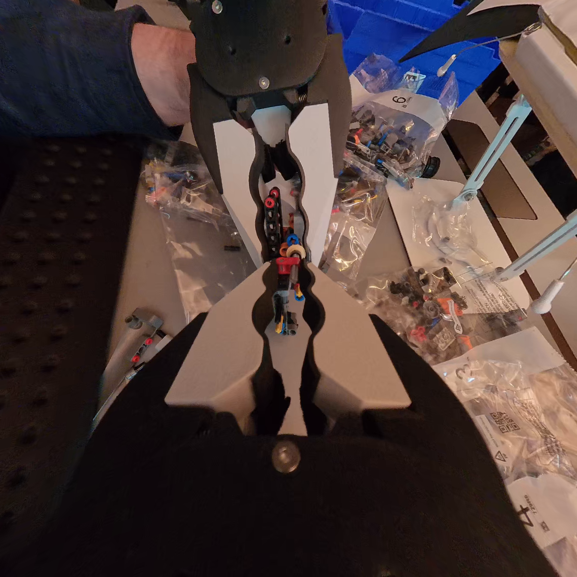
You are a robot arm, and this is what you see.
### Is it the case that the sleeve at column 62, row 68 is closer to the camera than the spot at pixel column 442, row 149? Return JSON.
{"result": true}

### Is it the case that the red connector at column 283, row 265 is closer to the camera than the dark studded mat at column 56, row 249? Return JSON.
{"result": true}

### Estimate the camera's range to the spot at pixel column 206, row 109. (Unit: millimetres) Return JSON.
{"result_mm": 145}

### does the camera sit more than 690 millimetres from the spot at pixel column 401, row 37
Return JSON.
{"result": false}

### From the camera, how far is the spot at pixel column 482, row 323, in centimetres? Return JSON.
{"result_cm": 27.9}

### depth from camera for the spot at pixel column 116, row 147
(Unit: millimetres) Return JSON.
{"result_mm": 265}

